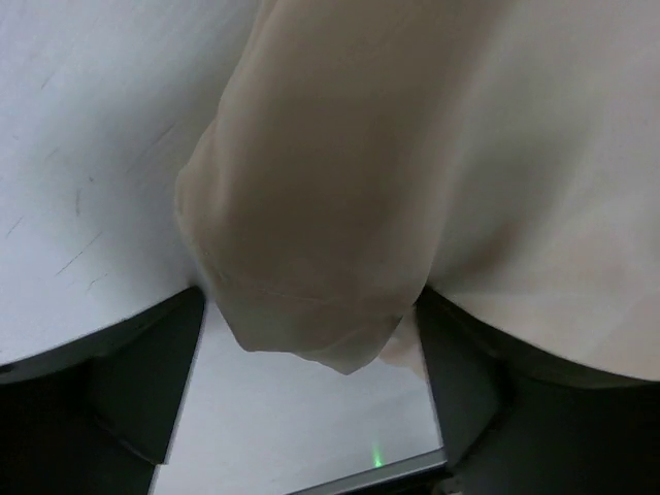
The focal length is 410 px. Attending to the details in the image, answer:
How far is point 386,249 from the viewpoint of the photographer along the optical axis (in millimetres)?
119

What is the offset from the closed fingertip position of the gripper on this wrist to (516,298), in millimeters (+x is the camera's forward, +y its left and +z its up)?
(1, -78, -1)

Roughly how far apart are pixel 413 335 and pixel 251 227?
82mm

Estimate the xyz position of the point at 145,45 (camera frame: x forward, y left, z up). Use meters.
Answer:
(0.080, 0.035, 0.041)

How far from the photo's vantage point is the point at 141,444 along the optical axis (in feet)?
0.337

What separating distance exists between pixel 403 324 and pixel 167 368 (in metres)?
0.083

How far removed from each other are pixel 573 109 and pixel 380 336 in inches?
3.51

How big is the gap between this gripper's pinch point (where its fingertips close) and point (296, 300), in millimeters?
20

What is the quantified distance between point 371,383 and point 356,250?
11.4 centimetres

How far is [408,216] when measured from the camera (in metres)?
0.112

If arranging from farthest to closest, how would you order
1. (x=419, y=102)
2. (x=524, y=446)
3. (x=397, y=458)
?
1. (x=397, y=458)
2. (x=419, y=102)
3. (x=524, y=446)

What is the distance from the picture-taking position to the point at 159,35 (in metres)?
0.079

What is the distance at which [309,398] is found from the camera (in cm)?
21.5

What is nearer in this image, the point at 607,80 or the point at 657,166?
the point at 607,80

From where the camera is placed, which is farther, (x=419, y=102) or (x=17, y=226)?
(x=17, y=226)

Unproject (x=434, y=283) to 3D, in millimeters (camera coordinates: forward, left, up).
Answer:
(141, -39, -11)

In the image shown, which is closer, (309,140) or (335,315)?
(309,140)

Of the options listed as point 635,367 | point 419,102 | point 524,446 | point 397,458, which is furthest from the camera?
point 397,458

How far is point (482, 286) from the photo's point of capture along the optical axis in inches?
5.67

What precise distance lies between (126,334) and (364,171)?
71mm

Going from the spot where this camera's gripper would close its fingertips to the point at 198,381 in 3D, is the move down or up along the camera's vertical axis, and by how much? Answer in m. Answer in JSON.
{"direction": "down", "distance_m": 0.045}

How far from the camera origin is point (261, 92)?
87mm

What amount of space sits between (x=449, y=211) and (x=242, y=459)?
25.3 centimetres

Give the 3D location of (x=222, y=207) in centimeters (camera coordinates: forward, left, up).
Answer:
(10.7, 2.6, 1.2)

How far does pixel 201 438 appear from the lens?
0.821 ft

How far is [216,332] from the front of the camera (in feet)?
0.528

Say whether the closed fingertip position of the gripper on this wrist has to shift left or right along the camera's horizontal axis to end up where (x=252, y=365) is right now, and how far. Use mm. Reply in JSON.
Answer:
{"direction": "left", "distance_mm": 26}
